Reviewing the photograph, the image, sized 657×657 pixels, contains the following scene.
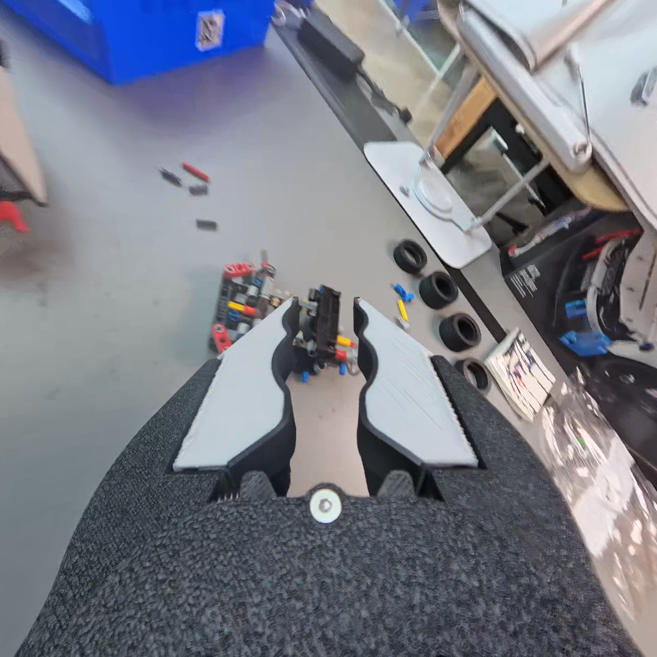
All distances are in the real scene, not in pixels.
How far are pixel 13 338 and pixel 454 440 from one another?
0.23m

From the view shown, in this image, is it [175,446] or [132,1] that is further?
[132,1]

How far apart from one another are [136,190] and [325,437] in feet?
0.81

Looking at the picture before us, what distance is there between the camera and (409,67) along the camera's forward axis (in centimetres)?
282.9

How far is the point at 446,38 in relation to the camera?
12.195ft

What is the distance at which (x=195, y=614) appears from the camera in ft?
0.13

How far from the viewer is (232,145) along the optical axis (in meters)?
0.29

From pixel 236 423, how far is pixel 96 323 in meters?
0.16

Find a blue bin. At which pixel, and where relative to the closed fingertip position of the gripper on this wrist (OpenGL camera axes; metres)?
(149,39), offset (-0.162, 0.247, -0.096)

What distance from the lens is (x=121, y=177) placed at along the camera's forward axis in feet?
0.73

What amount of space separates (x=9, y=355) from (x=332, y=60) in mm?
584

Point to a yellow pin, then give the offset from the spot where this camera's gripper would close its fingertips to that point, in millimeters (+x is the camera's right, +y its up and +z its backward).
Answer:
[402,308], offset (81, 7, -149)

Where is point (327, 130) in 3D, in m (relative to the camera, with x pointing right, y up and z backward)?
(-0.001, 0.278, -0.386)

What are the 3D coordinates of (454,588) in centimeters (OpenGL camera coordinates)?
(1.9, -4.0, -4.2)

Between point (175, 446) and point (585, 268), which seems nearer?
point (175, 446)

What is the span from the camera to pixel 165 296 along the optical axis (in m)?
0.20

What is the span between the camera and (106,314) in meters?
0.18

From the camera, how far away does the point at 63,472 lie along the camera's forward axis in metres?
0.14
